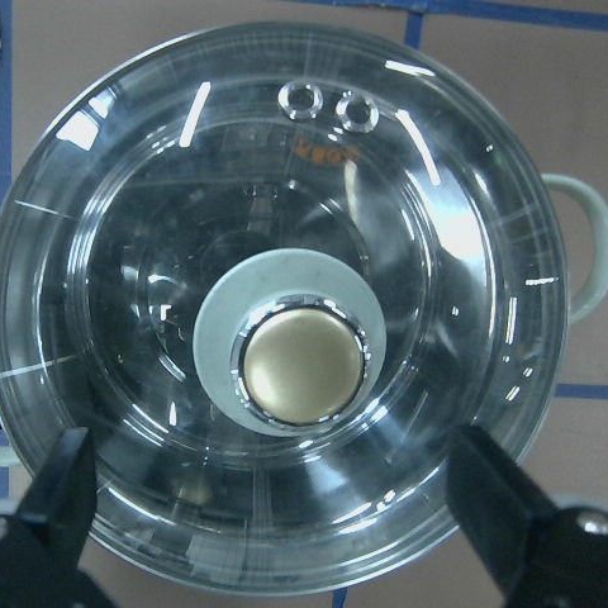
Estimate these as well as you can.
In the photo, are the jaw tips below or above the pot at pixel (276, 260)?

Below

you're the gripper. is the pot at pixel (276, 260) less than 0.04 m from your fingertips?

No

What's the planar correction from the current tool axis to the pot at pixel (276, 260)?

Right: 0.005 m, up: 0.042 m

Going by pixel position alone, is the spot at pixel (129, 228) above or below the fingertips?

Above

